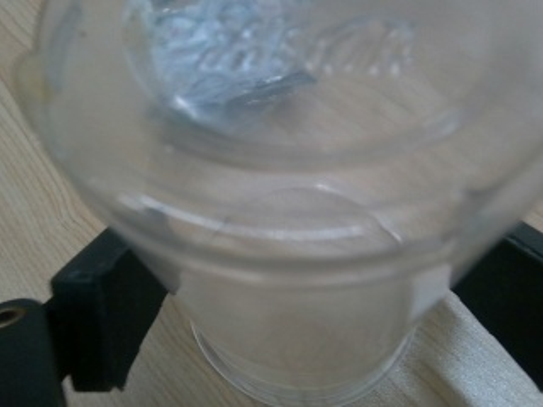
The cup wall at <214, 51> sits 0.145 m from the camera.
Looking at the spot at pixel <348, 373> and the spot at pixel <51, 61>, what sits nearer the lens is the spot at pixel <348, 373>.
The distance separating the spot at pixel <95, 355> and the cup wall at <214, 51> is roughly 0.118 m.
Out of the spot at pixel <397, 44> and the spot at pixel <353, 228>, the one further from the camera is the spot at pixel <397, 44>.
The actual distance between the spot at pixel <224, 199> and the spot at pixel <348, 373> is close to 0.059 m.
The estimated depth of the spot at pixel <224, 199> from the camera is 0.112 m.
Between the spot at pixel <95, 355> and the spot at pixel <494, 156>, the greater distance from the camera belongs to the spot at pixel <494, 156>.
